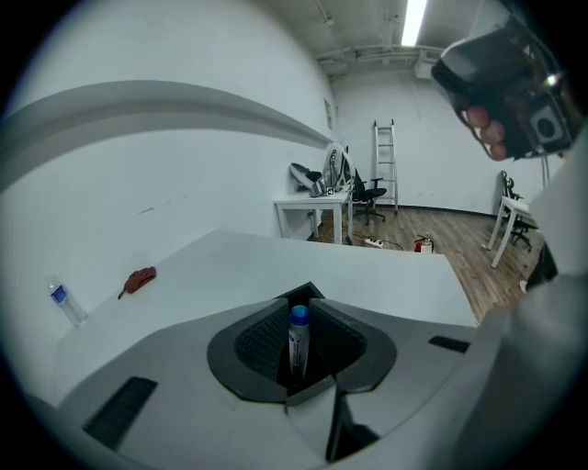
blue cap pixel: (299, 315)
the spot at (422, 222) depth value: 191 cm.
